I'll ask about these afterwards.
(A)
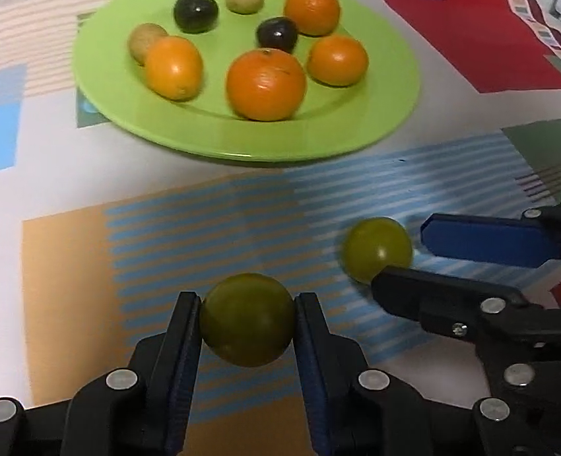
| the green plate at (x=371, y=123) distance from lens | 20cm |
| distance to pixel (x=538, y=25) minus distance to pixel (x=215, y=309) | 28cm |
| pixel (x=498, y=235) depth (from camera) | 14cm |
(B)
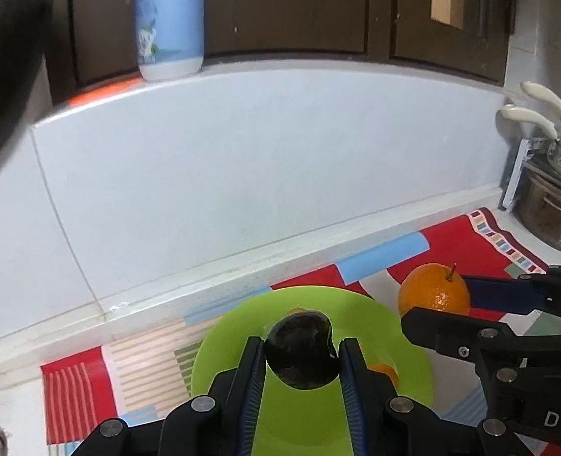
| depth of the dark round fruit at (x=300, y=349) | 10cm |
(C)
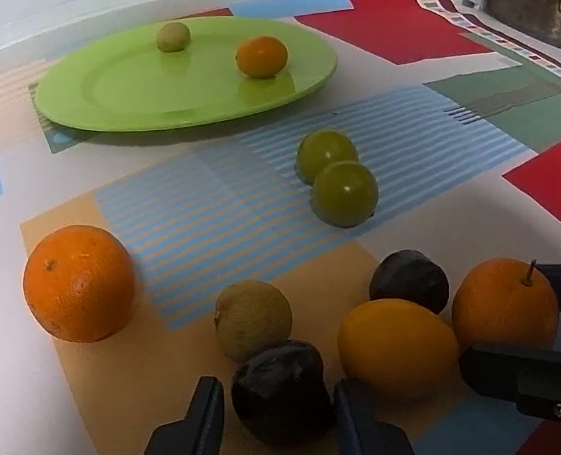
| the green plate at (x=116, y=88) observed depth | 29cm |
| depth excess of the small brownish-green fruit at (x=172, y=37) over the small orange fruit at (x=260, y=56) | 5cm |
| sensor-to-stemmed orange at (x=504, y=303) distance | 12cm |
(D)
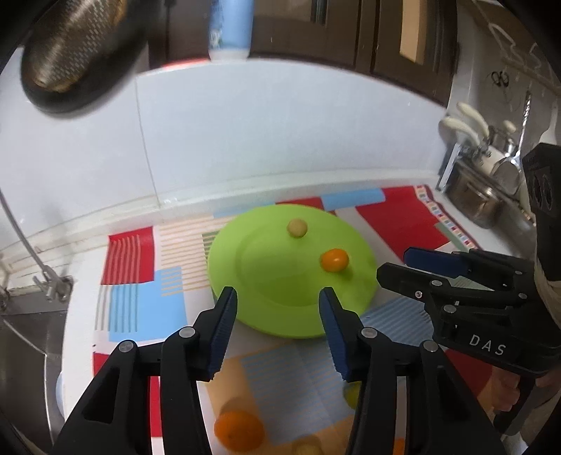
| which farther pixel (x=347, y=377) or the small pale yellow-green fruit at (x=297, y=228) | The small pale yellow-green fruit at (x=297, y=228) |
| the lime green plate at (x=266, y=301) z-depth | 24cm |
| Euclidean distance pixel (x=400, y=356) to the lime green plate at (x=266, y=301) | 18cm |
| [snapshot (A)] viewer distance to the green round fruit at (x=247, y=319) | 11cm |
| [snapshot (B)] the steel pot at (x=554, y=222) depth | 41cm |
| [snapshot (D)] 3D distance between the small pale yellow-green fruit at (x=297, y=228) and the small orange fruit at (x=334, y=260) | 8cm |
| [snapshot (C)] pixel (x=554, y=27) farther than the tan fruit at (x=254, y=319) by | 36cm |
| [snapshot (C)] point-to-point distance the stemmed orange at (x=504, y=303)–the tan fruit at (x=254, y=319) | 8cm |
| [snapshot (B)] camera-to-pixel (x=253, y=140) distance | 28cm |
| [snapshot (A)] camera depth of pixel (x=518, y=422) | 7cm |
